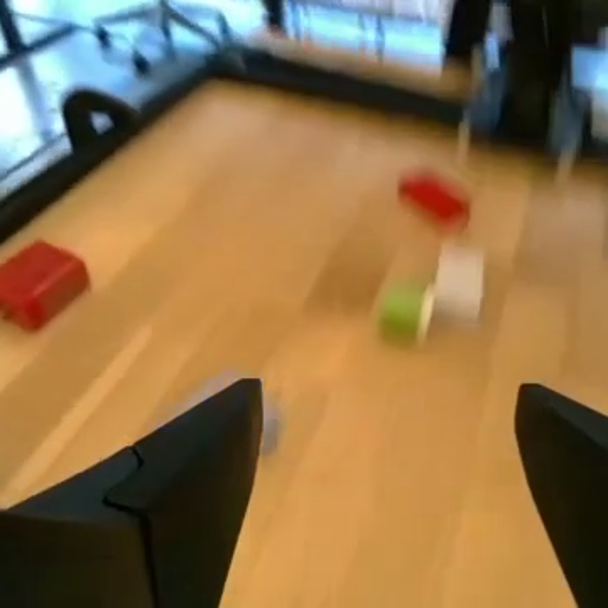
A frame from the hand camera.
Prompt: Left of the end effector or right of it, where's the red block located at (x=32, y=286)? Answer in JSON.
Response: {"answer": "left"}

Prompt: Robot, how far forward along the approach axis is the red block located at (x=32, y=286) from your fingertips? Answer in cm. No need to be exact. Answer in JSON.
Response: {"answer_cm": 25}

